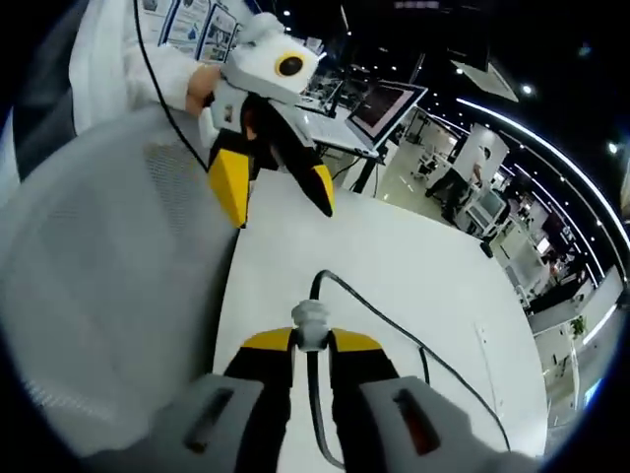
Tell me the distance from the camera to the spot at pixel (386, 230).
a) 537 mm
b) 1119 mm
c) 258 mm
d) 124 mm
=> a)
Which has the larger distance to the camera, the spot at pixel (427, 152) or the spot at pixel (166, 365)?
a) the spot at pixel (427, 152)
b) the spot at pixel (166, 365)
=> a)
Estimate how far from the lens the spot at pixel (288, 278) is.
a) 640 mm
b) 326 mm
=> b)
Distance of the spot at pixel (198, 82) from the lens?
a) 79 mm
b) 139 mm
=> b)
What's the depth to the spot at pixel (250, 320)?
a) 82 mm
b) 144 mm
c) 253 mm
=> c)
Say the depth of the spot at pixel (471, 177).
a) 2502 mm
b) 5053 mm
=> a)
